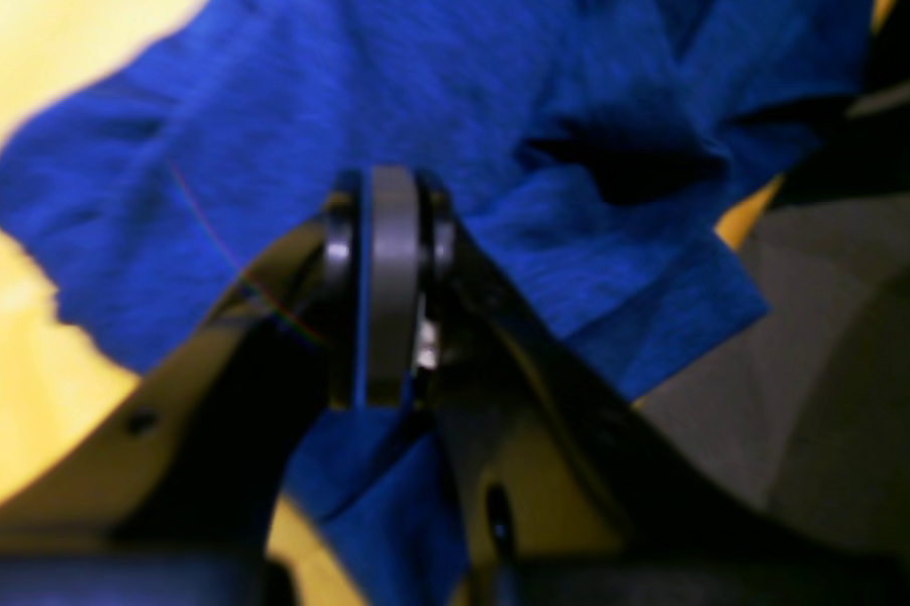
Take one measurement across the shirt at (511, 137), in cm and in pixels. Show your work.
True size ≈ 25.8 cm
Edge pixels: (11, 137), (816, 137)
Size in the image = 816 − 11 = 805 px
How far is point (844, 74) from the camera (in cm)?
18.7
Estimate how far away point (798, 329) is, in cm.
109.3
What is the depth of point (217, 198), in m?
0.13
